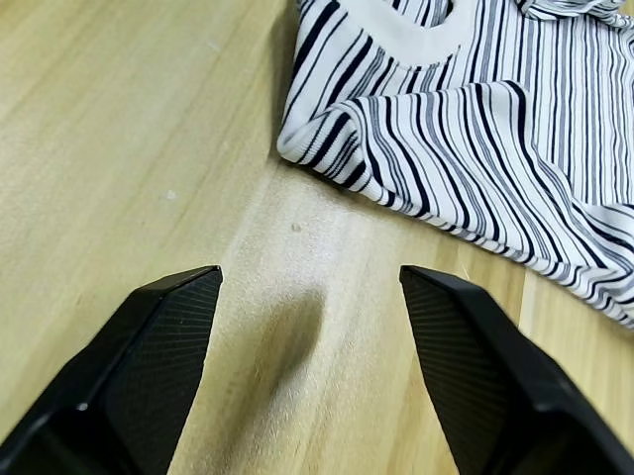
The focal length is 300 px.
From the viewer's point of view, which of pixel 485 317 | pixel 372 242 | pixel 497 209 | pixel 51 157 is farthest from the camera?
pixel 497 209

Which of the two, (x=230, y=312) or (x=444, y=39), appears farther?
(x=444, y=39)

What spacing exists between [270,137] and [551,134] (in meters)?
0.181

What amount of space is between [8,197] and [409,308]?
0.132 metres

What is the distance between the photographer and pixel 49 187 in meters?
0.092

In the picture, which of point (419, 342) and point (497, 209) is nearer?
point (419, 342)

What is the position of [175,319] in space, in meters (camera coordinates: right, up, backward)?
(-0.033, -0.015, -0.071)

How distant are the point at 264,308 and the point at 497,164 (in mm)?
146

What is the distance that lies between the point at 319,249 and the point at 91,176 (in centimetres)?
8.2

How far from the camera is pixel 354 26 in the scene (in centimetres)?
12.6

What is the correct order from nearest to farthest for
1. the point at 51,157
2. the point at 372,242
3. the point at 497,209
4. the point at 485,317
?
the point at 485,317
the point at 51,157
the point at 372,242
the point at 497,209

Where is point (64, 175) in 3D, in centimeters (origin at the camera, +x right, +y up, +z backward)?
(-8.0, 2.5, -9.5)

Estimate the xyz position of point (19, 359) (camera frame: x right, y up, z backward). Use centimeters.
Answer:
(-8.1, -2.9, -8.1)

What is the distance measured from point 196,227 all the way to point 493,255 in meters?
0.143

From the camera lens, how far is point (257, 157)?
0.392ft

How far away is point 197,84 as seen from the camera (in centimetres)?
11.6

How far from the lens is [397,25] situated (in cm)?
13.9

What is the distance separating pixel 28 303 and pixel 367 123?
0.133 metres

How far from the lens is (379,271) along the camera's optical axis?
0.429 feet

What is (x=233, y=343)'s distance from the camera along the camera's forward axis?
0.337ft

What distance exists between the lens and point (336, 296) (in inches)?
4.81

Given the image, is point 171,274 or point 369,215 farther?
point 369,215

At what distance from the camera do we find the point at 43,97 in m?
0.096
